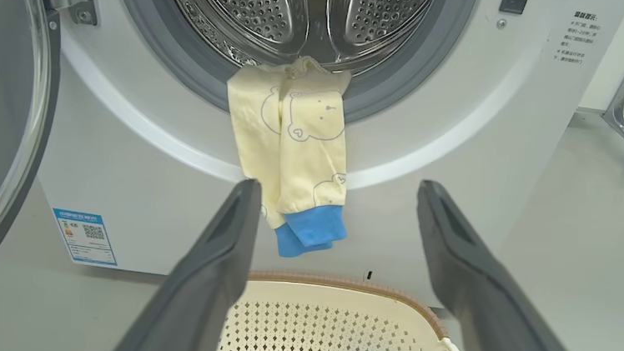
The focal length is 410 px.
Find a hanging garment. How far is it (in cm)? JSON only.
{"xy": [296, 134], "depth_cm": 44.3}
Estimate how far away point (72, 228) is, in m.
0.552
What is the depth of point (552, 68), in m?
0.392
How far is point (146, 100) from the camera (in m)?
0.448
